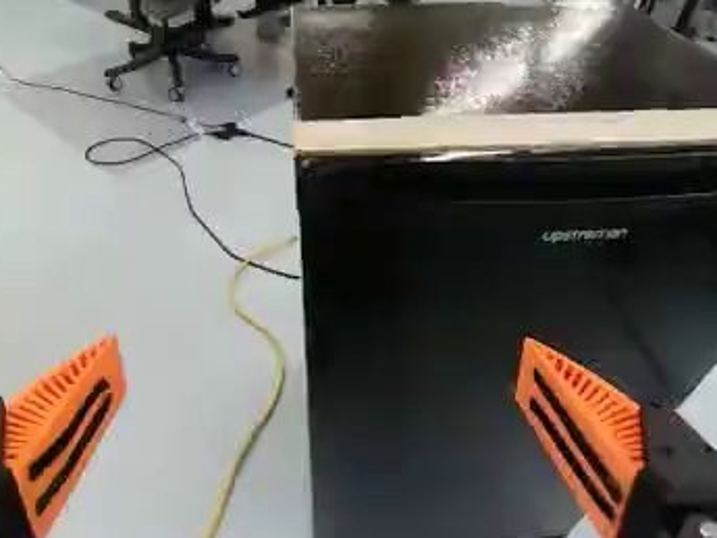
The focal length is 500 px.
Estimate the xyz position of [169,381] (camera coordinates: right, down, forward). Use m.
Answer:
(-0.428, 0.253, 1.107)

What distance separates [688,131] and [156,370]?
3.530 ft

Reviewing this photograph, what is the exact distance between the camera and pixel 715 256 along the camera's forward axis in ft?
1.491

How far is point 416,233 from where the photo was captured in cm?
39.9

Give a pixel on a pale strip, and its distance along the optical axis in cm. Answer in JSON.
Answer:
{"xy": [551, 133], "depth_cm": 40.7}

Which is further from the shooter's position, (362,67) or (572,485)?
(362,67)

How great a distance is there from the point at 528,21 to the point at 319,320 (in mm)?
455

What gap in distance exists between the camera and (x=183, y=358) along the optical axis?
1.155 meters

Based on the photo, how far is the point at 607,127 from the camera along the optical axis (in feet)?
1.370

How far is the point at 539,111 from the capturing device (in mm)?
436

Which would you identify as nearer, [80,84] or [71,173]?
[71,173]

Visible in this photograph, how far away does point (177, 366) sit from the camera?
1137 millimetres

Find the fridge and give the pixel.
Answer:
[533,331]

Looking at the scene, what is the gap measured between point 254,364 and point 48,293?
24.68 inches

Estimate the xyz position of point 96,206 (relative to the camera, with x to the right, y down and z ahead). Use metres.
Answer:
(-0.864, -0.205, 1.571)

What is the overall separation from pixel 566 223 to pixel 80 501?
97.3 centimetres

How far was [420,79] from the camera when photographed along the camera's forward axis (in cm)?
47.8

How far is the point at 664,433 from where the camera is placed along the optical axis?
131 mm

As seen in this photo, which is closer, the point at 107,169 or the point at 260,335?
the point at 260,335
